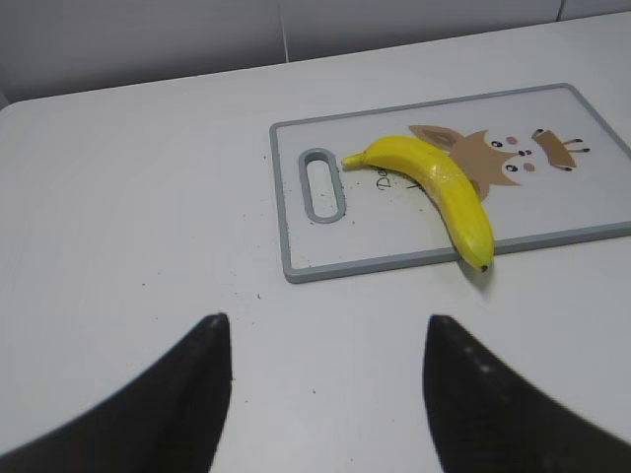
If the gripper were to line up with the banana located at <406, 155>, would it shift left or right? Right.
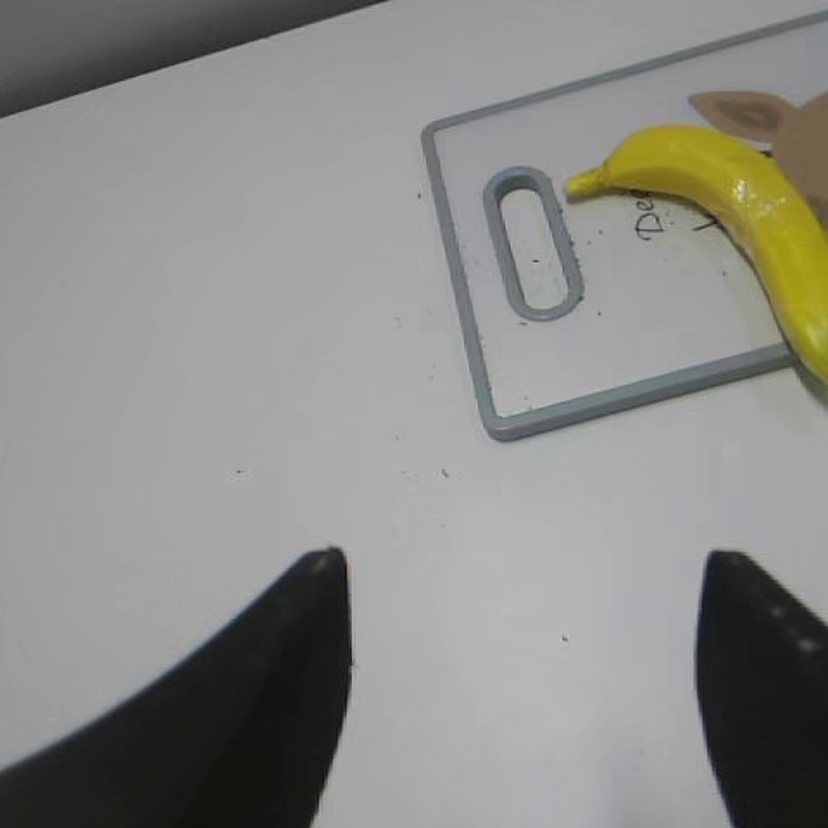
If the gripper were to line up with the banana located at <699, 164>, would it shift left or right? Right.
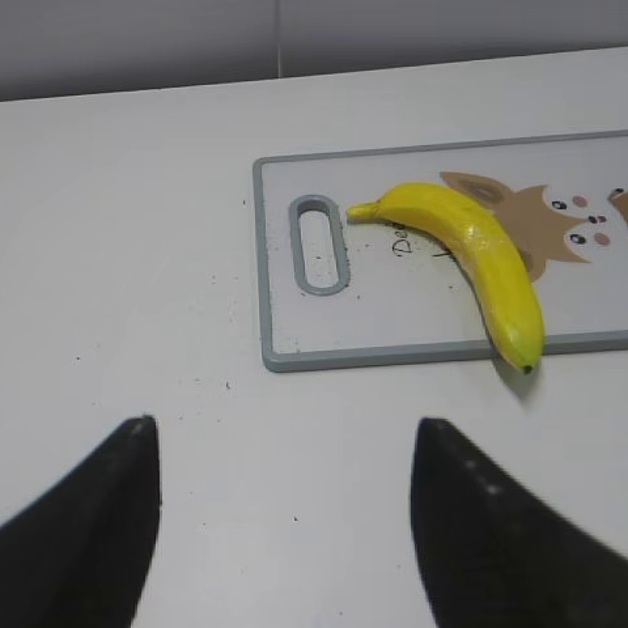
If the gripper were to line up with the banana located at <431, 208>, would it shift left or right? Right.
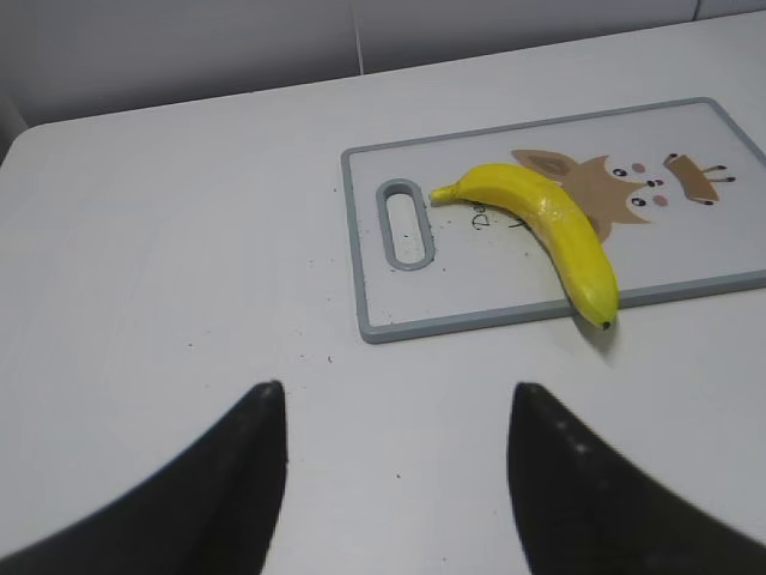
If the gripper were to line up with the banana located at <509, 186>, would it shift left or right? Right.
